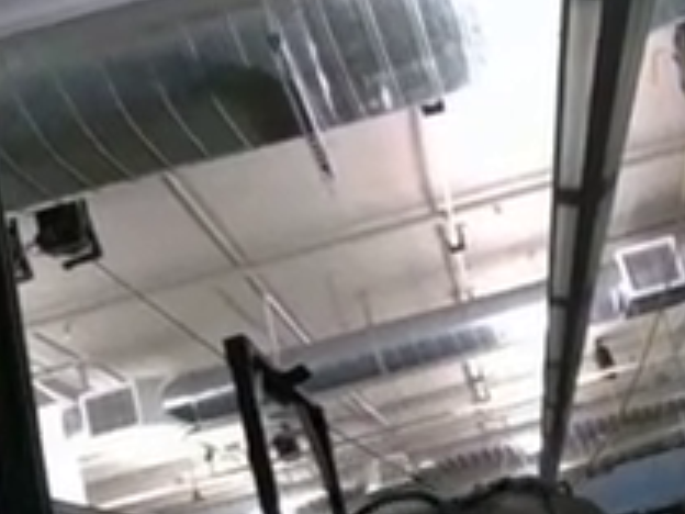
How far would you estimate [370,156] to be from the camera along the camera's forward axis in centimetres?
374.7

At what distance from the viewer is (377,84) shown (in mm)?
2591

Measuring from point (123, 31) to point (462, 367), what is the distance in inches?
122.06

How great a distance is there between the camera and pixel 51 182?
269.4 centimetres

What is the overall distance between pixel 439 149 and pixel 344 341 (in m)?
1.435

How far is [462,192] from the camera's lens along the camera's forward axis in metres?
4.135

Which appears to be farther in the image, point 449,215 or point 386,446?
point 386,446

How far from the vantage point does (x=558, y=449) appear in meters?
5.192

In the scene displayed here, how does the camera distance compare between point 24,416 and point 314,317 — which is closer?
point 24,416

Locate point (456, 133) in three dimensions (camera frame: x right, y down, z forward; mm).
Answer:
(402, -420, 3719)

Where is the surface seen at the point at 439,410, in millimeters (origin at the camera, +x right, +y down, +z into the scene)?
(496, 766, 5287)

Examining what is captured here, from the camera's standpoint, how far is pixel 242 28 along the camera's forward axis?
242.7 cm

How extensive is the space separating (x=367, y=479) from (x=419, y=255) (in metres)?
1.495

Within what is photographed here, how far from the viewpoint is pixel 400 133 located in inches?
143.90

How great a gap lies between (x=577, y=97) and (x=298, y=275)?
2.033 meters

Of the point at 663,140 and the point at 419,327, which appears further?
the point at 419,327

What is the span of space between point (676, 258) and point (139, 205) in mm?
2654

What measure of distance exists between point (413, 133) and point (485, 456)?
2.322 m

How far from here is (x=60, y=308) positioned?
14.012ft

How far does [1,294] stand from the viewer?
2.913ft

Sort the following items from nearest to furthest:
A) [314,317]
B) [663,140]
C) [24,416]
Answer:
[24,416]
[663,140]
[314,317]

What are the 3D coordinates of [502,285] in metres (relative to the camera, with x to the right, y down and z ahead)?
(0.751, 0.132, 4.930)

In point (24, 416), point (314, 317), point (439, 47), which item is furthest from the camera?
point (314, 317)
